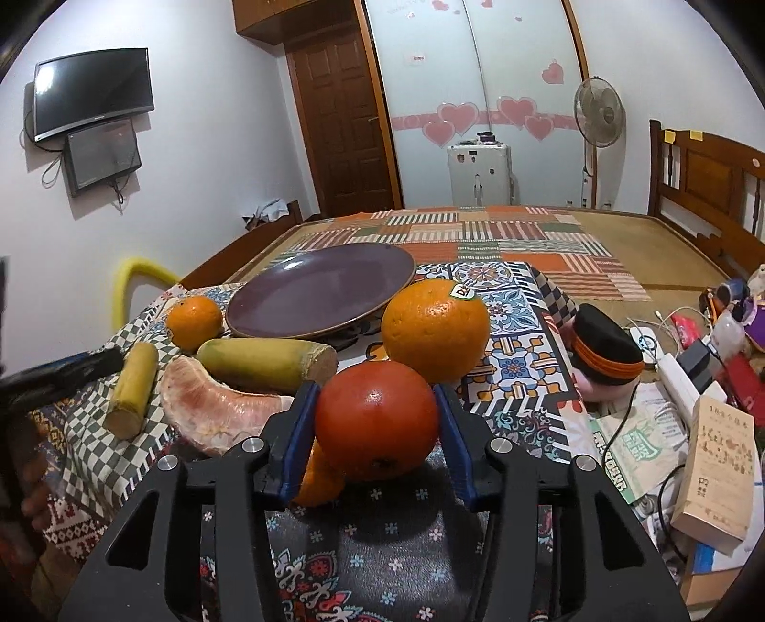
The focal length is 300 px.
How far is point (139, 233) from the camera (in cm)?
106.1
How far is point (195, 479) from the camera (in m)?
0.061
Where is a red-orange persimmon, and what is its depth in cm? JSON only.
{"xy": [377, 421], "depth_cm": 9.1}
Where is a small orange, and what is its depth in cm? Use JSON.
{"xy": [318, 479], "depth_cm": 11.3}
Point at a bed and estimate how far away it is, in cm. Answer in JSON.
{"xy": [526, 239], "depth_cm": 81.0}
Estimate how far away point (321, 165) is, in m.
2.569
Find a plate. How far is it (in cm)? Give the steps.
Location: (321, 290)
Opposite edges: (227, 324), (412, 257)
Span in pixels = √((412 - 227)² + (324 - 257)²) = 197 px
Physical span ≈ 18.8 cm
Distance = focal length × physical span / span in pixels = 300 × 18.8 / 197 = 28.6 cm
